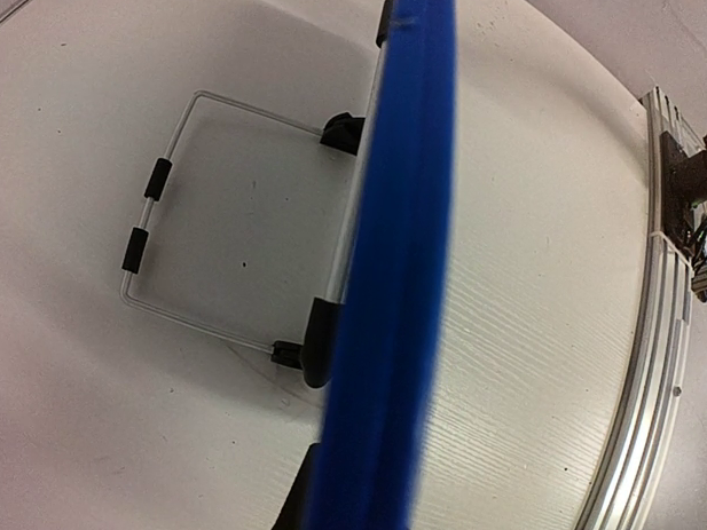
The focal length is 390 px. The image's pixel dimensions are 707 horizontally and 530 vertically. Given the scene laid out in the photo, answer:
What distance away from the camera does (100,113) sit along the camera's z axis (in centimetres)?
23.6

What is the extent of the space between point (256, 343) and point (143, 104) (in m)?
0.197

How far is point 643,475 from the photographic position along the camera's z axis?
274 mm

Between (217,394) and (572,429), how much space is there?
0.280 meters

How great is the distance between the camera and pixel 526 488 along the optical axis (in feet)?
0.822

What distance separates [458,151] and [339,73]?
0.120 meters

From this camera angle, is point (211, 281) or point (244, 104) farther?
point (244, 104)

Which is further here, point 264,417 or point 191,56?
point 191,56

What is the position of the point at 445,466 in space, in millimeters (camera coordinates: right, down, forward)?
(63, 138, 239)

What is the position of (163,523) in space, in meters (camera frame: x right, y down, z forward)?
(-0.115, 0.159, 0.182)

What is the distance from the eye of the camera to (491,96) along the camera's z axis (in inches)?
13.65

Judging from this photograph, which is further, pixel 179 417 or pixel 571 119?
pixel 571 119

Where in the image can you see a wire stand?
(160, 207)

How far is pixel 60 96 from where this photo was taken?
0.229m

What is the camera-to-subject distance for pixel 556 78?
397 mm

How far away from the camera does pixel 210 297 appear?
0.752ft

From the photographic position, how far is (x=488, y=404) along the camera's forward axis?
0.853 ft

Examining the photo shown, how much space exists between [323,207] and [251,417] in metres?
0.146
